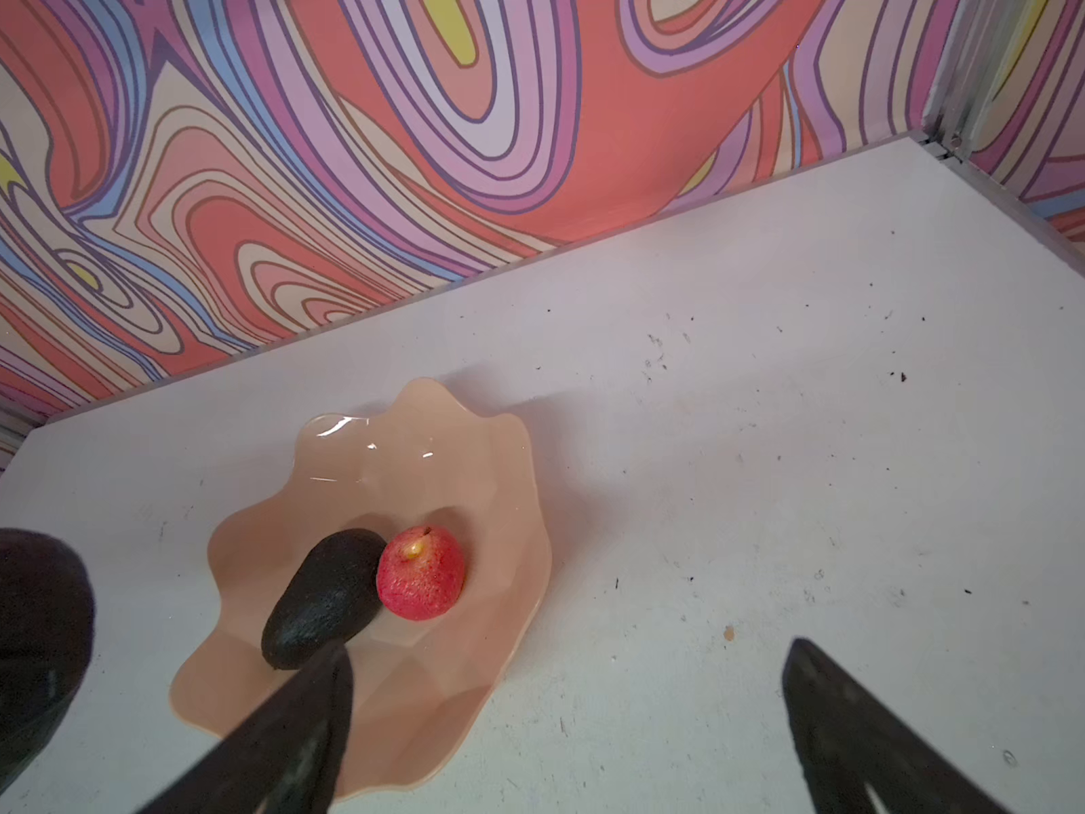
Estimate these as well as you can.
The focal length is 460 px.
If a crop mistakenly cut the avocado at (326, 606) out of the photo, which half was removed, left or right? left
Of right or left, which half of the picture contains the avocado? left
